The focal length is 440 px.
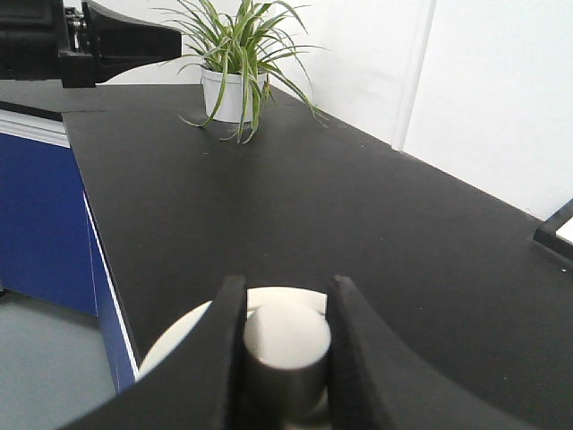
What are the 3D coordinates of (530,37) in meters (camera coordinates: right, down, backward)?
(0.433, -0.295, -0.800)

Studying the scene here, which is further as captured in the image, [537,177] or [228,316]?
[537,177]

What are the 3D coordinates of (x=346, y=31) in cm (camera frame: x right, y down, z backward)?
(16.2, -47.4, -123.9)

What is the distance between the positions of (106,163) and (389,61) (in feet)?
2.356

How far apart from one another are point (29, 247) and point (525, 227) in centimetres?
136.9

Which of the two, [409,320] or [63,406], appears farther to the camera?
[63,406]

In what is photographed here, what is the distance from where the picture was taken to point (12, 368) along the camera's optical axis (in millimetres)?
1308

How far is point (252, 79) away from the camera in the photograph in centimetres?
106.3

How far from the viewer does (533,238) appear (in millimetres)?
773

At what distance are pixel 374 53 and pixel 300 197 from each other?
1.814 ft

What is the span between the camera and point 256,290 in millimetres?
132

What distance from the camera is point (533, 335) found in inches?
21.36

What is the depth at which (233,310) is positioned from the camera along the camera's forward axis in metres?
0.097

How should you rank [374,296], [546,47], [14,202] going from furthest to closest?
[14,202]
[546,47]
[374,296]

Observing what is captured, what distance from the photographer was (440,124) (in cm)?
100.8

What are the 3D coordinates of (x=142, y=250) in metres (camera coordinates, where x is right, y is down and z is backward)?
(-0.201, 0.068, -0.610)

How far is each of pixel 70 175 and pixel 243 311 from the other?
1.260 meters

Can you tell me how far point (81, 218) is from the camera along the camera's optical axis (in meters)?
1.279

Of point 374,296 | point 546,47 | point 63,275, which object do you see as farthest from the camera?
point 63,275

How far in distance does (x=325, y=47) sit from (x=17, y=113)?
2.853 feet

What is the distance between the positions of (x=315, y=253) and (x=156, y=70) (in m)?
1.034

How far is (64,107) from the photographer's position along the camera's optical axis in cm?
114.5

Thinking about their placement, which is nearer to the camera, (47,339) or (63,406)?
(63,406)
